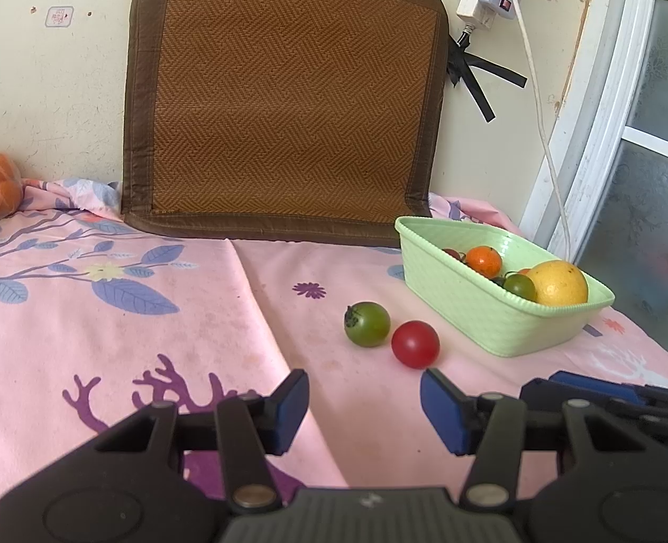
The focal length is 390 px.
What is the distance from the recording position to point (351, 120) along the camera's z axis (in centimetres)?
44.8

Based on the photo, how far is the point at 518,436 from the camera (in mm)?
73

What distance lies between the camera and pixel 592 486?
5.1 cm

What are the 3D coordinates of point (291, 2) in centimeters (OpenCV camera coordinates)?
(-5.4, -29.6, 36.0)

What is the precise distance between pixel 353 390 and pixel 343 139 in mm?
335

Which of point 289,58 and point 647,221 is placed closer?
point 289,58

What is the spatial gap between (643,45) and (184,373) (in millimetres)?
737

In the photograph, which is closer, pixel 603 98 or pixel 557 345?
pixel 557 345

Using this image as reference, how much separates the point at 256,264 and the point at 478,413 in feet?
0.829

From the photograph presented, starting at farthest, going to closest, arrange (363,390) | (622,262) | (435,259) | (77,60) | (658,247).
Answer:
1. (622,262)
2. (658,247)
3. (77,60)
4. (435,259)
5. (363,390)

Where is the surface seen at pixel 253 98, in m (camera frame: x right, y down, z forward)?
(-0.092, -0.192, 0.403)

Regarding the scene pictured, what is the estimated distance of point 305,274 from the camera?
1.074ft

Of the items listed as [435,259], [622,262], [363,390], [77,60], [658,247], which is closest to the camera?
[363,390]

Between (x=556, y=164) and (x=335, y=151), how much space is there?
1.321ft

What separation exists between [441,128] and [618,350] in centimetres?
37.4

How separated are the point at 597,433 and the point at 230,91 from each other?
1.430ft

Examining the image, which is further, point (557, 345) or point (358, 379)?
point (557, 345)

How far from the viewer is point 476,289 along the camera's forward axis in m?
0.259

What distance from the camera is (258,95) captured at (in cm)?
40.4

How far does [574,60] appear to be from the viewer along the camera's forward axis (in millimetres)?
530

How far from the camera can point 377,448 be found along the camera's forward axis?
17.1 centimetres

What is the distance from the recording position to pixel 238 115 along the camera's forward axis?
0.406 m

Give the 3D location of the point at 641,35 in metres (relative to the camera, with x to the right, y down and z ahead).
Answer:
(0.480, -0.392, 0.401)
